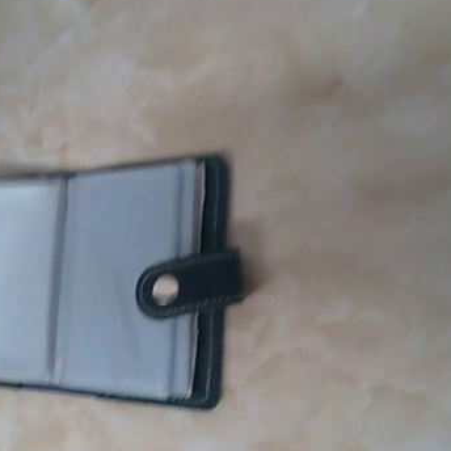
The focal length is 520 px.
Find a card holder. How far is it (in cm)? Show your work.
Location: (63, 260)
Edges: (89, 393), (95, 170)
Apparent size = √((95 - 89)² + (393 - 170)²) = 223 px
Physical size ≈ 10.0 cm
Depth = focal length · physical size / apparent size = 520 · 10.0 / 223 = 23.3 cm
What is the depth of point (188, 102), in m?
0.230
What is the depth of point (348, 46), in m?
0.201
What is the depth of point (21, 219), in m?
0.251
